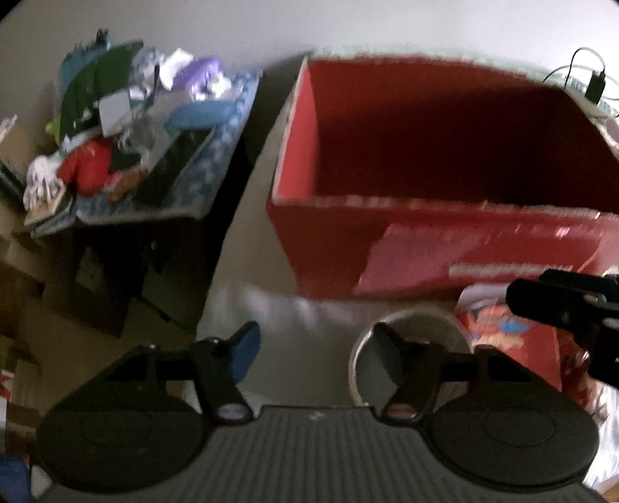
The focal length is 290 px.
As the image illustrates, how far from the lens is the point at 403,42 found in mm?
495

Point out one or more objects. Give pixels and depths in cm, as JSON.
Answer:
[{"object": "round tin", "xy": [358, 348], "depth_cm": 17.3}]

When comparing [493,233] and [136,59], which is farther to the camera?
[136,59]

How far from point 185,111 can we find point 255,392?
47.5 centimetres

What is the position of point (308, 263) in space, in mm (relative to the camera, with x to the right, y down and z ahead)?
(-7, 5, 185)

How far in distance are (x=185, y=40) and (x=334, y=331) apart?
0.764m

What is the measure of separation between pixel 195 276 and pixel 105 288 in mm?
576

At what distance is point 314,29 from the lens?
0.500m

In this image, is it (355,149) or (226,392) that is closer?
(226,392)

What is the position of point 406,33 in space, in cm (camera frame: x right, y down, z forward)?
(19.2, -49.2, 47.3)

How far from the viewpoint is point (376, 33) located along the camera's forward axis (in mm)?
489

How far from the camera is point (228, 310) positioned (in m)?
0.252

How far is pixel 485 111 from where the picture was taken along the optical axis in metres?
0.248

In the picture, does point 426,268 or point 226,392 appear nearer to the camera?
point 226,392

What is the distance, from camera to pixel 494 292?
7.56 inches

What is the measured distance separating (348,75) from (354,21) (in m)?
0.414

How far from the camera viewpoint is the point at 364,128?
29.7 centimetres

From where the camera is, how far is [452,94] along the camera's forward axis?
0.788 ft
